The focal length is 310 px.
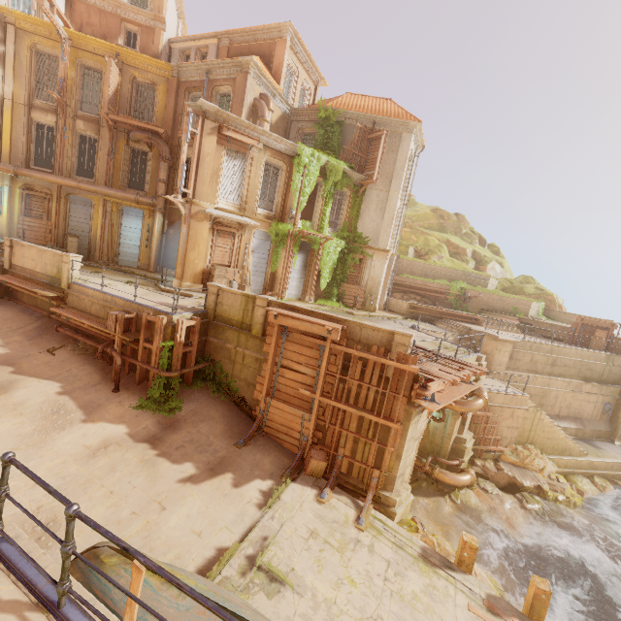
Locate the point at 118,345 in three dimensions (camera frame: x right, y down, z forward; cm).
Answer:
(-687, 127, 1113)

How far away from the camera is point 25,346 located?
12.1 meters

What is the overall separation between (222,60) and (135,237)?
1206cm

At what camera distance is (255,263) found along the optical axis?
1869 cm

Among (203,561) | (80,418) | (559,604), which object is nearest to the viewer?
(203,561)

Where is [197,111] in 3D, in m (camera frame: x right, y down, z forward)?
(-5.54, -9.77, 15.21)

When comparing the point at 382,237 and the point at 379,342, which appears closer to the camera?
the point at 379,342

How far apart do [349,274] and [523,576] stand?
1728 cm

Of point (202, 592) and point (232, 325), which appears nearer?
point (202, 592)

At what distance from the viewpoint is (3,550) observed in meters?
3.01

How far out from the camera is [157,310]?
37.1ft

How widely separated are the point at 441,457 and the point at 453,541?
3.42 metres

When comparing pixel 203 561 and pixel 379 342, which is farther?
pixel 379 342

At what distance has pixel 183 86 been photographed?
1958 cm

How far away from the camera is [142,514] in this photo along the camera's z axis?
24.1ft

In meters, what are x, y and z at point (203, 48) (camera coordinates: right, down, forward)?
(-7.73, -18.93, 22.39)

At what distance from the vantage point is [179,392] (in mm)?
11625

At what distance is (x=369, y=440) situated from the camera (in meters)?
9.97

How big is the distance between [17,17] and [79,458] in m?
24.1

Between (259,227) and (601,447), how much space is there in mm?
25750

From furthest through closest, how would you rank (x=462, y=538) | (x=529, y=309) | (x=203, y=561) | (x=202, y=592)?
(x=529, y=309)
(x=462, y=538)
(x=203, y=561)
(x=202, y=592)

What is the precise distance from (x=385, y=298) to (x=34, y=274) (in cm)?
2170

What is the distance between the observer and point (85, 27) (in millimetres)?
19906
